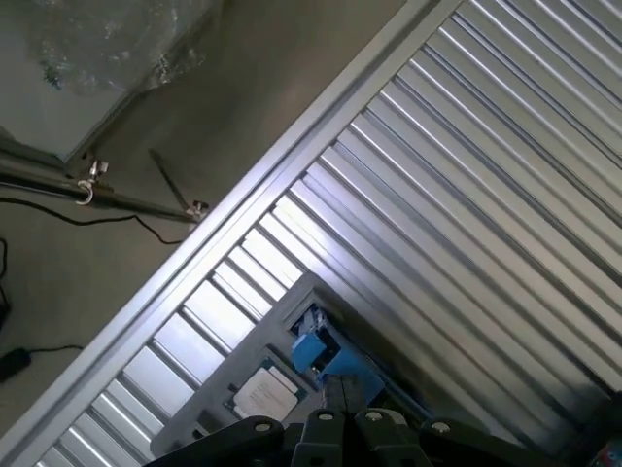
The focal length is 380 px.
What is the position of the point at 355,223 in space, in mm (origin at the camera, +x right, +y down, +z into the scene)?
(39, -13, 337)

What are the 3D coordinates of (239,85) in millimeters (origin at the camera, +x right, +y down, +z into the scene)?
(-226, -488, 1218)

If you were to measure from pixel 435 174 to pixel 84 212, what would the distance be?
1.203 m

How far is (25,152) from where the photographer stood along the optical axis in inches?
40.29

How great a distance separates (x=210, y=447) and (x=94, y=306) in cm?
127.6

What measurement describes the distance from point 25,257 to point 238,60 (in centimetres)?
92.1

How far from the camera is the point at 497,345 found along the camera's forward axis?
0.329 meters

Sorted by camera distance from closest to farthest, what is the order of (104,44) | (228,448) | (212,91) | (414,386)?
1. (228,448)
2. (414,386)
3. (104,44)
4. (212,91)

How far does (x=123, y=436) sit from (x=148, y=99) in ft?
3.763

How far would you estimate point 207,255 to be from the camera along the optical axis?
0.337 meters

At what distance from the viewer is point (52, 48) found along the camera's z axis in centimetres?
102.4

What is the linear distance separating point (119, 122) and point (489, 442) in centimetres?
137.3

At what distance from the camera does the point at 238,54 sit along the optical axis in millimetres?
1227

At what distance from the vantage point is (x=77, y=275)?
1191 mm

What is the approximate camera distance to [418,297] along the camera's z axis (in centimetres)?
33.2

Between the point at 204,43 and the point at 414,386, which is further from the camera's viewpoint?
the point at 204,43

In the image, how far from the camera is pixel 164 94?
1224mm

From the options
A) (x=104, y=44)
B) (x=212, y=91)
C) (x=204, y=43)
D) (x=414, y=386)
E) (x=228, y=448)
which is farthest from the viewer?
(x=212, y=91)

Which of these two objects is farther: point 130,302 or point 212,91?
point 212,91

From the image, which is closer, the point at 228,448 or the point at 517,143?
the point at 228,448

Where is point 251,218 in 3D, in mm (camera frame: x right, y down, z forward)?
(-52, -17, 338)

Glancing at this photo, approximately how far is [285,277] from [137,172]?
104.9cm

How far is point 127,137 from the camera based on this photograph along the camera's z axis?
1218 mm
